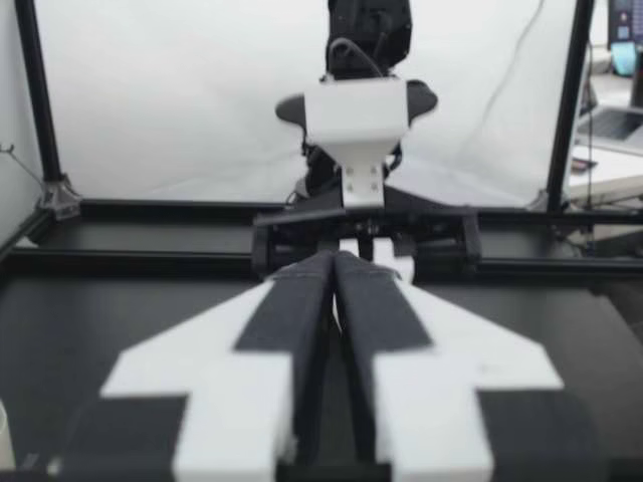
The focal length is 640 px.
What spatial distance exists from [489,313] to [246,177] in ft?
1.391

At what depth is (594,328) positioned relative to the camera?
657mm

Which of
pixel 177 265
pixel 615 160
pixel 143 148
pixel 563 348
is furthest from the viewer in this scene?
pixel 615 160

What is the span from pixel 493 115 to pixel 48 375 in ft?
2.120

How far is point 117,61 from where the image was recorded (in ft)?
2.820

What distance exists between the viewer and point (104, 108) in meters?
0.884

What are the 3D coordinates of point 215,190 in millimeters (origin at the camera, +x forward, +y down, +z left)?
(942, -69, 185)

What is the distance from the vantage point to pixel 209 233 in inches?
33.28

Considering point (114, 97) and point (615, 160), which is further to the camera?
point (615, 160)

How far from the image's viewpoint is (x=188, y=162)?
3.029ft

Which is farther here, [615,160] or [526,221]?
[615,160]

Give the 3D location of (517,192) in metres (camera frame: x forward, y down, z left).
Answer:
(0.941, -0.066, -0.259)

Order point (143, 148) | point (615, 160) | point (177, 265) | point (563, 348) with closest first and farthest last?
point (563, 348) → point (177, 265) → point (143, 148) → point (615, 160)

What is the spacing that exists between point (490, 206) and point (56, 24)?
64.6 cm

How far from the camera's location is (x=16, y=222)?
797mm

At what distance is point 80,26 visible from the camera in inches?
33.04

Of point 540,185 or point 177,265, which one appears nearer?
point 177,265

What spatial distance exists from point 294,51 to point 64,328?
0.457 m

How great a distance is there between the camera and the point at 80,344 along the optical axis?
2.047ft

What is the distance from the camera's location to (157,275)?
74.8 cm

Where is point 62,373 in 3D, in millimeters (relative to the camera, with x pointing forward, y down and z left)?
(585, 124, 254)

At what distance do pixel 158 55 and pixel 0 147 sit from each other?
0.231 metres

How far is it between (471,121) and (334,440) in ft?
1.797
